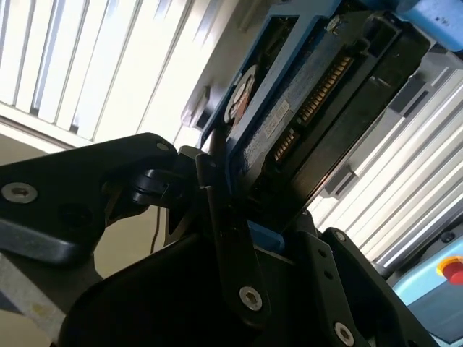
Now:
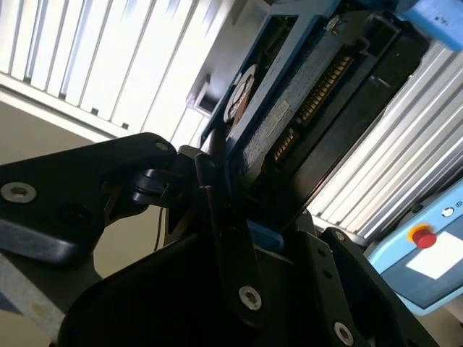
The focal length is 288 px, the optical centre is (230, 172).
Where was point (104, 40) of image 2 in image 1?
[82, 46]
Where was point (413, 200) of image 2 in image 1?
[440, 228]
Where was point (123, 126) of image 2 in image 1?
hidden
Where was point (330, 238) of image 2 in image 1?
on the gripper
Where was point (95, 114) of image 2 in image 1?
[75, 132]
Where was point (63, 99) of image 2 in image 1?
[36, 115]
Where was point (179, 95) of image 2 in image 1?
[172, 110]
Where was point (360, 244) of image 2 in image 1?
[379, 274]
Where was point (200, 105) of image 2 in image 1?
[198, 124]
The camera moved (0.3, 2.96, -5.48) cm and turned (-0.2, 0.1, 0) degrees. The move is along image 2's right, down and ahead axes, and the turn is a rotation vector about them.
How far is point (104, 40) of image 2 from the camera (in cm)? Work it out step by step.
In image 1: (82, 46)
Lens distortion: small
Without the rotation = (82, 46) rotated by (0.2, -0.1, 0) degrees = (81, 45)
Disparity in x = 81 - 104 = -23 px
Pixels from centre = 81 - 230 = -149 px
Depth = (focal length · move right - pixels from centre · move ahead) / disparity = (288 · 0.3 - (-149) · (-5.48)) / (-23) = (86.4 - 816.52) / (-23) = -730.12 / (-23) = 31.7 cm
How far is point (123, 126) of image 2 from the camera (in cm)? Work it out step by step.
In image 1: hidden, so can't triangulate
Depth ≈ 37.4 cm
